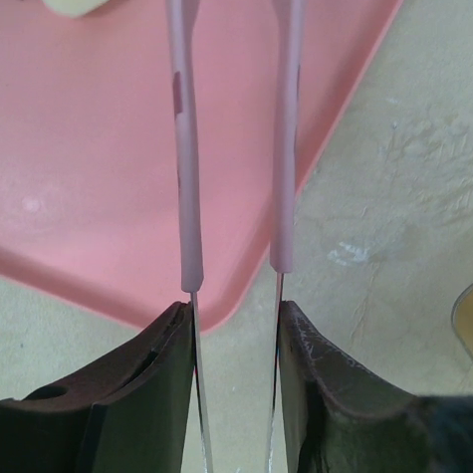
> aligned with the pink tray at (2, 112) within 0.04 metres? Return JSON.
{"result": false}
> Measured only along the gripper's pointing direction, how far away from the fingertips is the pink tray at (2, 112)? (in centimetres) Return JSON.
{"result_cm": 8.4}
